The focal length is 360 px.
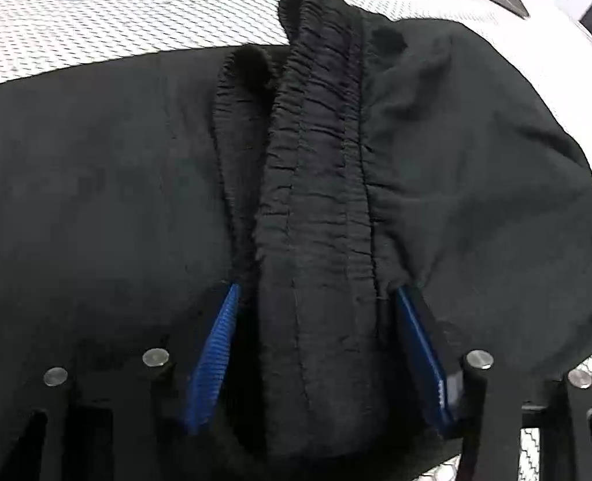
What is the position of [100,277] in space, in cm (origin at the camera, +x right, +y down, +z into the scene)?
(-7.9, 1.7, 12.6)

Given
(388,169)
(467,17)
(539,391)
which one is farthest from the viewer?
(467,17)

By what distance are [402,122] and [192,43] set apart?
0.160m

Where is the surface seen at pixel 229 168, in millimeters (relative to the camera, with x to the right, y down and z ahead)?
(-30, -32, 154)

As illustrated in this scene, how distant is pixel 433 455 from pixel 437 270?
0.079 metres

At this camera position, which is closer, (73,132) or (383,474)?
(383,474)

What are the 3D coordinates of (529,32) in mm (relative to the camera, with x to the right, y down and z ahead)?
(429, -375, 459)

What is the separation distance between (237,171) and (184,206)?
0.092 feet

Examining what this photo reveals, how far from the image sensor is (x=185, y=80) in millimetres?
177

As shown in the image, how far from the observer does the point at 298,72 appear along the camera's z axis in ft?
0.446

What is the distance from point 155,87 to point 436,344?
182mm

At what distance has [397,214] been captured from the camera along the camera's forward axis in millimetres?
141

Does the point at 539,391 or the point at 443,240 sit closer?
the point at 539,391

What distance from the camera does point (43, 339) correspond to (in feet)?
0.354

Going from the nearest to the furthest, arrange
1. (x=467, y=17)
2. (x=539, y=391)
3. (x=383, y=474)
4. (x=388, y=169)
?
(x=539, y=391) → (x=383, y=474) → (x=388, y=169) → (x=467, y=17)

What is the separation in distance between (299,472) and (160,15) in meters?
0.299

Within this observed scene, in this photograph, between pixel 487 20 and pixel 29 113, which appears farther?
pixel 487 20

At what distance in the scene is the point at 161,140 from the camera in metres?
0.158

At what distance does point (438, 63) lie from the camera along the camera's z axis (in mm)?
163

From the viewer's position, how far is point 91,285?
124mm

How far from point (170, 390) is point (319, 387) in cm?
5.2

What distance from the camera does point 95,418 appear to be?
61 millimetres

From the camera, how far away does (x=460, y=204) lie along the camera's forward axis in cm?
15.3
